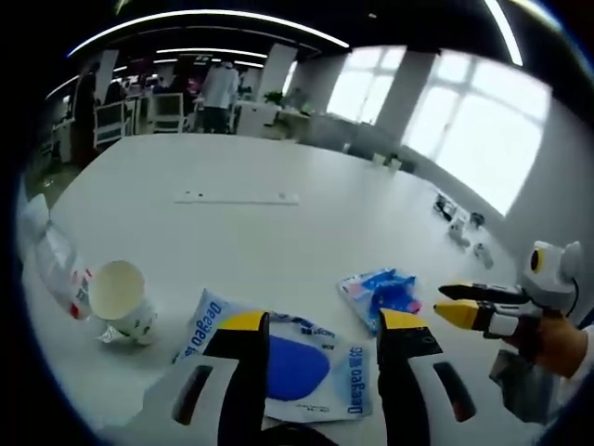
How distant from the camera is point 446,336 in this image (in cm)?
27.0

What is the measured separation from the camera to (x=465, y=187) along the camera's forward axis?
5.712 ft

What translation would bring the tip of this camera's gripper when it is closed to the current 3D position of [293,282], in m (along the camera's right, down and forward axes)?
(-0.031, 0.029, 0.163)

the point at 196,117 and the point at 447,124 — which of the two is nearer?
the point at 447,124

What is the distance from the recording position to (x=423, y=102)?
202.3 cm

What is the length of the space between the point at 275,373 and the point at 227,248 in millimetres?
204

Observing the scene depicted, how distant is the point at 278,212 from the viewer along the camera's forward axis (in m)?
0.42

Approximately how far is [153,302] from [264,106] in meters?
3.23

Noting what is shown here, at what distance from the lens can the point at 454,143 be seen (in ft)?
5.88

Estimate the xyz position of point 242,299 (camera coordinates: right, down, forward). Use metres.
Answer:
(-0.096, 0.093, 0.234)

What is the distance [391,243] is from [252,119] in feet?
9.59

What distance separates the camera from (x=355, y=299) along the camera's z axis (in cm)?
27.3

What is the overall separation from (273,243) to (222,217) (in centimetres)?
11.4

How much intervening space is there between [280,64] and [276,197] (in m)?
5.70

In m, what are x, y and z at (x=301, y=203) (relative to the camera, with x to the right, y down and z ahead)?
(-0.036, -0.060, 0.479)

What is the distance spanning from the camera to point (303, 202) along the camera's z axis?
0.49 m

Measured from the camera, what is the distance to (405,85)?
2188 millimetres

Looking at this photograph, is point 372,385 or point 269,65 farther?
point 269,65

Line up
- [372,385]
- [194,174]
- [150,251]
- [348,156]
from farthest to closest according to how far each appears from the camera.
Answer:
[348,156]
[194,174]
[150,251]
[372,385]

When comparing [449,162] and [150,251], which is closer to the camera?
[150,251]

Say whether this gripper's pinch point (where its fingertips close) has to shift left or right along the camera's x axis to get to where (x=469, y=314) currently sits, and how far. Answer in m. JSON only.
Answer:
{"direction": "right", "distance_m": 0.152}

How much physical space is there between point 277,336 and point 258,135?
124.15 inches

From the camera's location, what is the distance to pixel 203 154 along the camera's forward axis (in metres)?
0.55

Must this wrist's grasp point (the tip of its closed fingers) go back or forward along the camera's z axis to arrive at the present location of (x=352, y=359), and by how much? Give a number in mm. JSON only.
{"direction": "forward", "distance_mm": 73}

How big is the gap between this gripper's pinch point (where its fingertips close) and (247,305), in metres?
0.14

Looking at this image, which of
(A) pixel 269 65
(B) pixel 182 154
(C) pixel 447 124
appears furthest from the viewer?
(A) pixel 269 65

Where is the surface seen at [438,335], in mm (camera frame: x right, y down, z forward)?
(224, 196, 269)
